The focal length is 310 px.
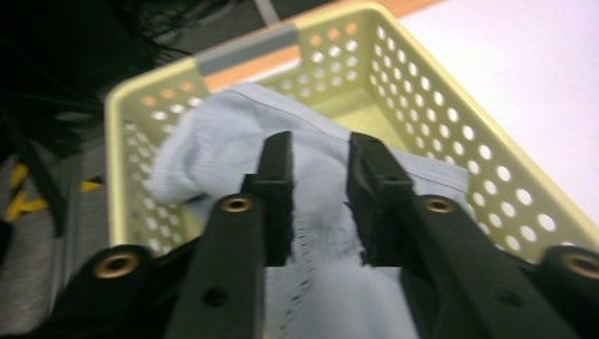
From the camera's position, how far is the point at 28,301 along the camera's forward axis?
3.313 feet

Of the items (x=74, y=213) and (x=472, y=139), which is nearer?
(x=472, y=139)

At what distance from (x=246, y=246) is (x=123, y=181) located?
0.503ft

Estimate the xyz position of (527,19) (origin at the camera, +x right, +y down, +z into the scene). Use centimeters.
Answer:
(23.8, -15.8, 31.8)

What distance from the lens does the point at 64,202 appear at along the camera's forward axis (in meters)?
1.15

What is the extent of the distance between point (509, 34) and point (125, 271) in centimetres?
38.6

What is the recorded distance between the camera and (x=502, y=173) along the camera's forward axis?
0.544 feet

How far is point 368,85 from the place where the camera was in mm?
287

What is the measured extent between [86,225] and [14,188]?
1.410ft

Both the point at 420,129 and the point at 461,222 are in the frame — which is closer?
the point at 461,222

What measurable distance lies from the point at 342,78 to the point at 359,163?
19.8 cm

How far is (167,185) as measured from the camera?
0.20m

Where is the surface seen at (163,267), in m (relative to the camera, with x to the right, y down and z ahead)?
(-0.030, 0.022, 0.067)

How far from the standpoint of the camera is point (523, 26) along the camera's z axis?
0.31 m

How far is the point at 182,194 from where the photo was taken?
8.07 inches

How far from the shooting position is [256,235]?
6.6 cm

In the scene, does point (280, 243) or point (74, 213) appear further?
point (74, 213)

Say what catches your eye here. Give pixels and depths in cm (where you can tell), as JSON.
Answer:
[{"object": "cloth", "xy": [212, 154]}, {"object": "basket", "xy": [437, 106], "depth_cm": 20.0}]
